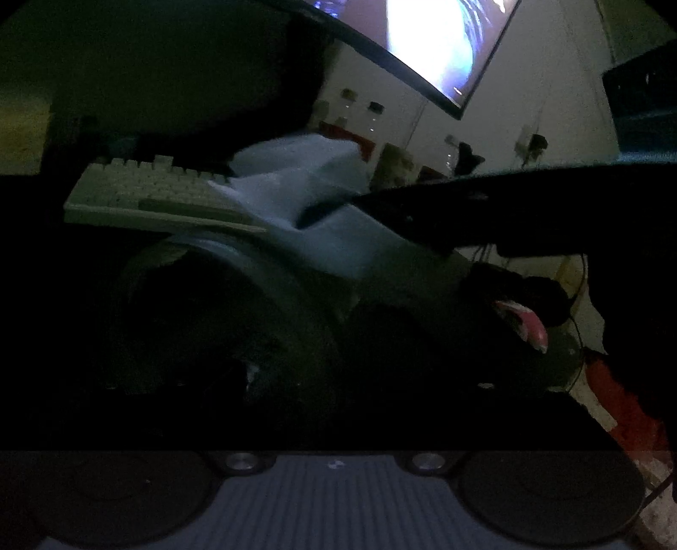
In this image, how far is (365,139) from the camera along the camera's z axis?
1.910ft

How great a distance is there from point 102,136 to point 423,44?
1.442 feet

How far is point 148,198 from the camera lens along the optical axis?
25.8 centimetres

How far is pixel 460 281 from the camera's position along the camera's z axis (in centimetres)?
54.5

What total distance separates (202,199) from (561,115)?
1.404 meters

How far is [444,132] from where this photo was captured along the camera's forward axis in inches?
29.88

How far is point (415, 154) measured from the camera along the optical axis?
749 mm

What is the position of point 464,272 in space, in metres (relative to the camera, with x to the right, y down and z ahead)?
(0.264, -0.008, 0.634)

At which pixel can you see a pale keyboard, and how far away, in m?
(155, 194), 0.269 m

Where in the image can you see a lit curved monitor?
[428,44]

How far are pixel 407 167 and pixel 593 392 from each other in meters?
1.560

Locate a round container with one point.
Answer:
[270, 287]

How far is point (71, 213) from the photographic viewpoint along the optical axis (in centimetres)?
19.7

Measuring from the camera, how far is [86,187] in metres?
0.224

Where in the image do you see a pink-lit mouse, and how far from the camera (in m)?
(526, 321), 0.396 m

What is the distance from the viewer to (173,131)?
0.447 metres

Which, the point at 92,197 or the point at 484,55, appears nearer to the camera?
the point at 92,197

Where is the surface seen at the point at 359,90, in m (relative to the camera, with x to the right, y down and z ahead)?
(0.044, -0.382, 0.583)

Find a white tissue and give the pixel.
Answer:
(313, 197)

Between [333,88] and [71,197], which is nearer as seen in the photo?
[71,197]

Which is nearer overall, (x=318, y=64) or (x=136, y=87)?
(x=136, y=87)

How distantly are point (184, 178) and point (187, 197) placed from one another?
0.051 m
